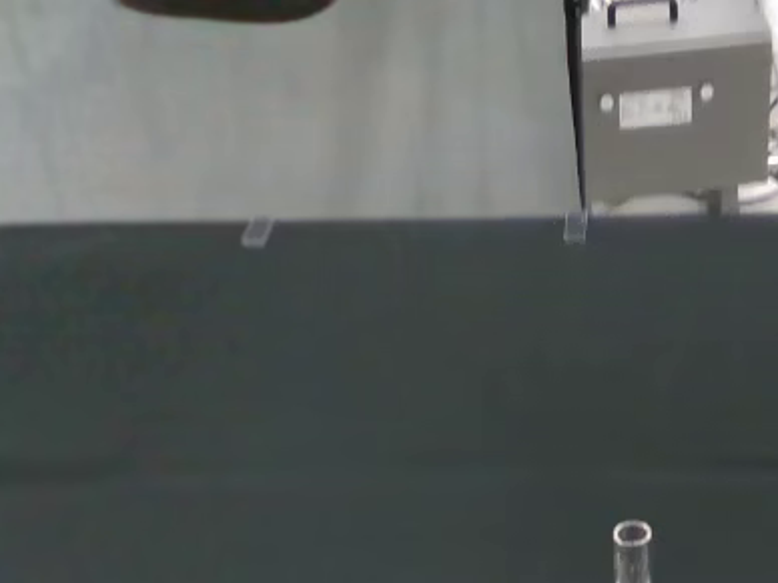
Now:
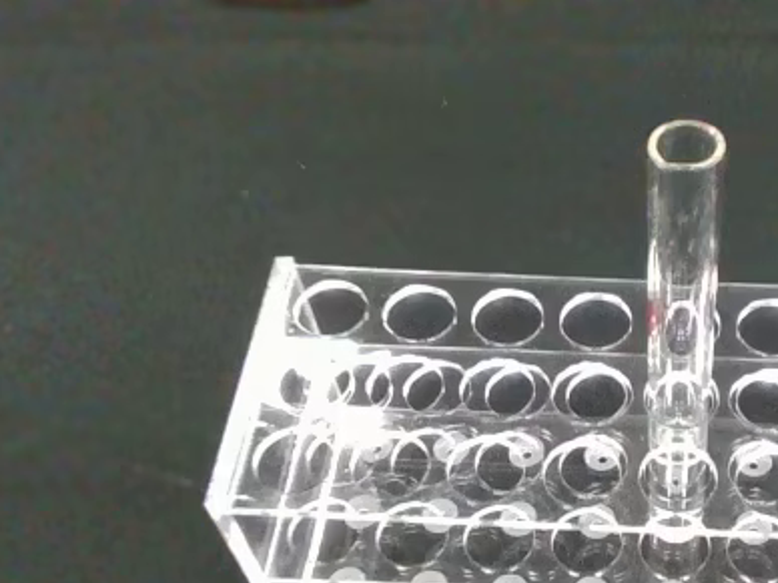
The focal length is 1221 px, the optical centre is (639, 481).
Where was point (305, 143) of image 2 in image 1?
[401, 530]
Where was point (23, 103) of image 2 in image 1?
[216, 509]
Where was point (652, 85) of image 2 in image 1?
[623, 488]
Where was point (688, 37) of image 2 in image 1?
[645, 458]
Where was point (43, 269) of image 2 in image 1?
out of view
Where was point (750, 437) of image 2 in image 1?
out of view
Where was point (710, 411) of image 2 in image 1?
out of view
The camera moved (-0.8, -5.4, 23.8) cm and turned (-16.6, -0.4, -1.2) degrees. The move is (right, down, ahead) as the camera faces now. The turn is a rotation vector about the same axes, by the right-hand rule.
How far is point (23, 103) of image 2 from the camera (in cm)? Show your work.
Match in image 1: (216, 509)
Lens distortion: small
Corrected for the turn = (216, 509) rotated by (16.6, 0.4, 1.2) degrees = (213, 138)
Disparity in x = 213 − 23 = 190 px
Pixels from centre = 213 − 639 = -426 px
Depth = (focal length × move right − pixels from centre × move ahead) ÷ disparity = (1221 × (-0.8) − (-426) × 23.8) ÷ 190 = (-976.8 − (-10138.8)) ÷ 190 = 9162 ÷ 190 = 48.2 cm
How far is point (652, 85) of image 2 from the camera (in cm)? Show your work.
Match in image 1: (623, 488)
Lens distortion: small
Corrected for the turn = (623, 488) rotated by (16.6, 0.4, 1.2) degrees = (635, 124)
Disparity in y = 124 − 85 = 39 px
Pixels from centre = 124 − 481 = -357 px
Depth = (focal length × move down − pixels from centre × move ahead) ÷ disparity = (1221 × (-5.4) − (-357) × 23.8) ÷ 39 = (-6593.4 − (-8496.6)) ÷ 39 = 1903.2 ÷ 39 = 48.8 cm
